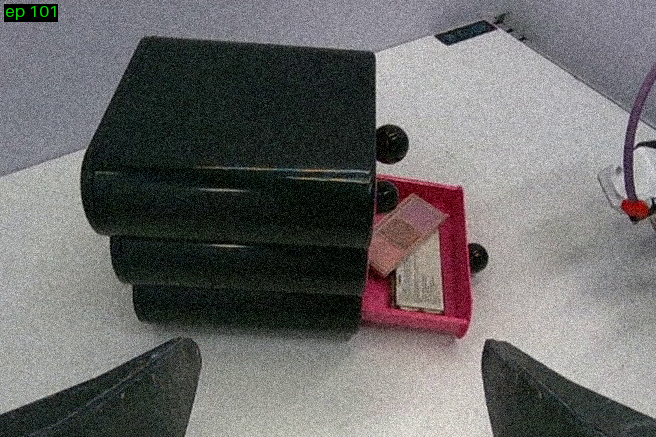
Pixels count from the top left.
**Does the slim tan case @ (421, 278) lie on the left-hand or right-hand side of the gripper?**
Right

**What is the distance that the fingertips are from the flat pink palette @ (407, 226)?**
0.384m

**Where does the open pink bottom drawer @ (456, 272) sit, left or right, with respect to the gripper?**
Right

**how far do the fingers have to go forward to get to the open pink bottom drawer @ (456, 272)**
0.251m

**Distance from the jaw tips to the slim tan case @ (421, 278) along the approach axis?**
0.245m

